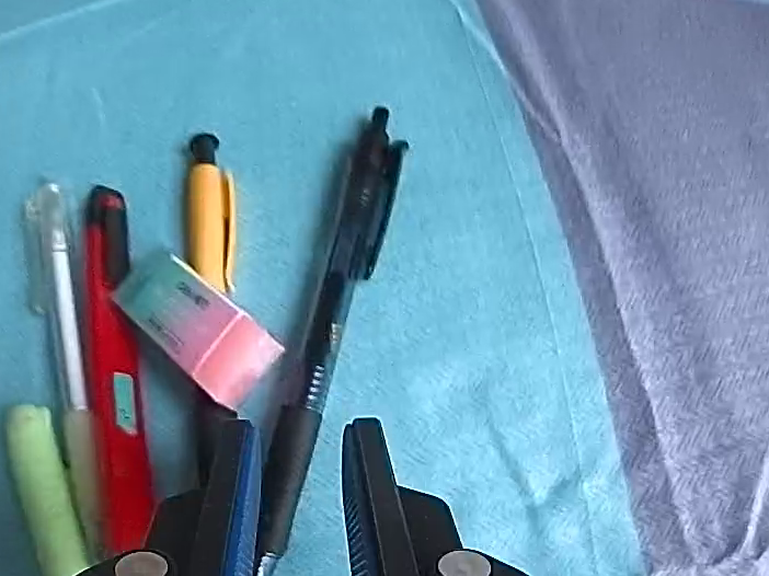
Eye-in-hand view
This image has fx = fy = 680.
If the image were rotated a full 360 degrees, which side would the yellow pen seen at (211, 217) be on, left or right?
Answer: Left.
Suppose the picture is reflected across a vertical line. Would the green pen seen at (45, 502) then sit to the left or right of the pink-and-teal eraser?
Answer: Right.
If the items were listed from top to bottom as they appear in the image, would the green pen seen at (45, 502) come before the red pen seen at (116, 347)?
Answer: No.
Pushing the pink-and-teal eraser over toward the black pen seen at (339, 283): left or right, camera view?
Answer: Right.
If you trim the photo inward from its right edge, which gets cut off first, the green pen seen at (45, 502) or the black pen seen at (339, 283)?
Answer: The black pen.
